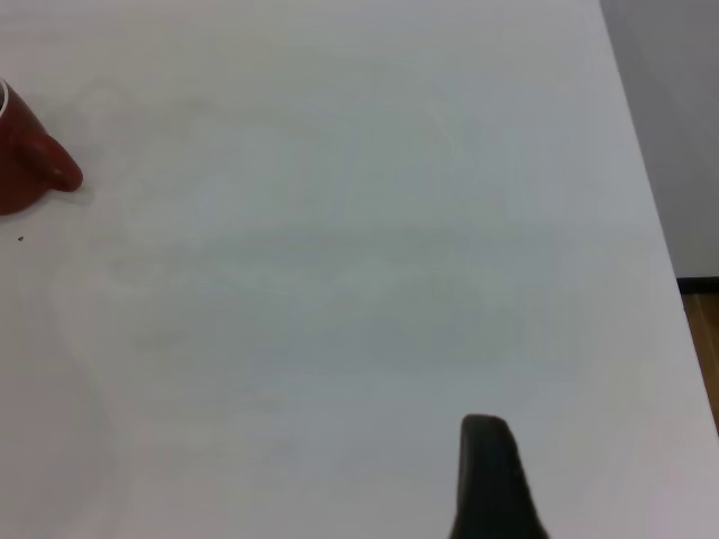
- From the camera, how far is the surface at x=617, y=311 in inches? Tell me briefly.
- Its depth is about 16.8 in.
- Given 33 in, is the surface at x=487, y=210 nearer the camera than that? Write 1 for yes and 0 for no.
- 1
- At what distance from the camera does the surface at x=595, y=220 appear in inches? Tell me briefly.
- The surface at x=595, y=220 sits about 18.0 in away.
